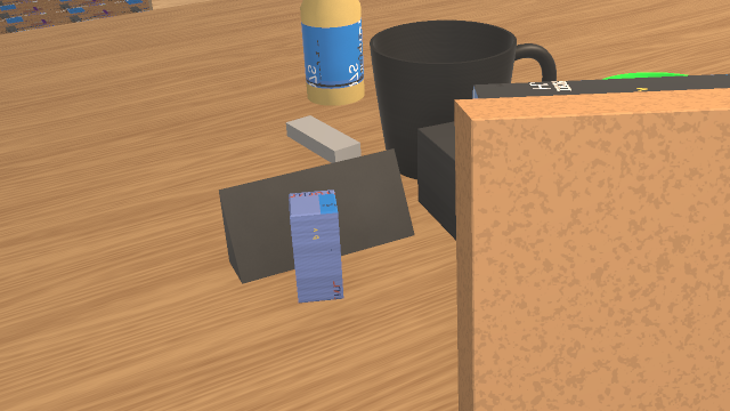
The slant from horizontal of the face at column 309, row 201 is 0 degrees.
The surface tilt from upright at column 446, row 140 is 90 degrees.
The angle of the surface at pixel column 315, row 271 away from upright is 0 degrees.
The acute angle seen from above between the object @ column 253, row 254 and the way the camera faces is 66 degrees.
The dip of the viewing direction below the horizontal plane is 29 degrees.
